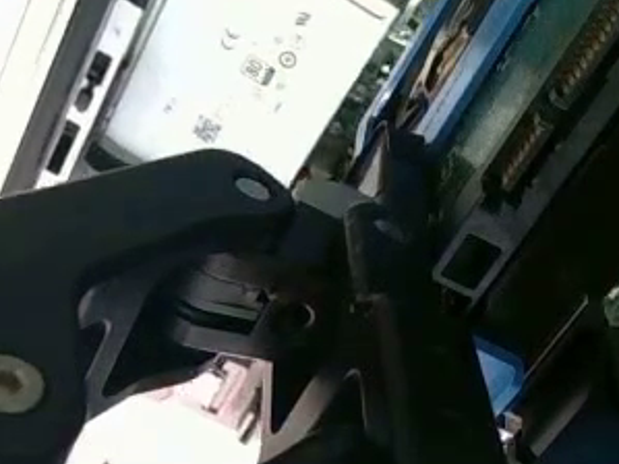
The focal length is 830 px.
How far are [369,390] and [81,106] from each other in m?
0.276

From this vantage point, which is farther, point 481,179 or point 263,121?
point 263,121

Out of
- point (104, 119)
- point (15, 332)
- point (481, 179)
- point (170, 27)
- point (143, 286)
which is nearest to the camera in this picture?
point (15, 332)

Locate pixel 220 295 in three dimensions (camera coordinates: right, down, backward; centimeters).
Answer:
(-1.1, 0.8, -10.9)

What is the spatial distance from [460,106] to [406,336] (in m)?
0.065

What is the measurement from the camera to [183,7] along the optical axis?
0.320 meters

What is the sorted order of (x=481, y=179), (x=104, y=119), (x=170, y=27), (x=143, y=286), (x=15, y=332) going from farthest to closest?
(x=104, y=119) → (x=170, y=27) → (x=481, y=179) → (x=143, y=286) → (x=15, y=332)

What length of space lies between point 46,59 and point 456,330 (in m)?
0.268

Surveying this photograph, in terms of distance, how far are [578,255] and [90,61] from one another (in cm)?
25.4

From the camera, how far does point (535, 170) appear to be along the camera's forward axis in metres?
0.113

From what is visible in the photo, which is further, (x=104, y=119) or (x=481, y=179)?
(x=104, y=119)

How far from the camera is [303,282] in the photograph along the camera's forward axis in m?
0.112

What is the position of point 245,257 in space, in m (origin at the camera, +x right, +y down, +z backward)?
(-0.008, 0.003, -0.109)

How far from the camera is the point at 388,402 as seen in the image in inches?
3.18

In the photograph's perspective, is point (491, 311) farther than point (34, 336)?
Yes

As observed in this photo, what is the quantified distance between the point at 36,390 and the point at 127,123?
288 mm

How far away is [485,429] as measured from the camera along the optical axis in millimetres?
81

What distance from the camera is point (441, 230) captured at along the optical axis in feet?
0.403

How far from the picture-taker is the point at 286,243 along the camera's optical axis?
11.3 centimetres

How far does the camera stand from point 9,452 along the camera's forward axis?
0.217 ft

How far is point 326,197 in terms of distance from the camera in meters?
0.123

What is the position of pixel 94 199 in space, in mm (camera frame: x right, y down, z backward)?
(-24, -4, -96)

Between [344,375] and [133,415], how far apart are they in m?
0.598
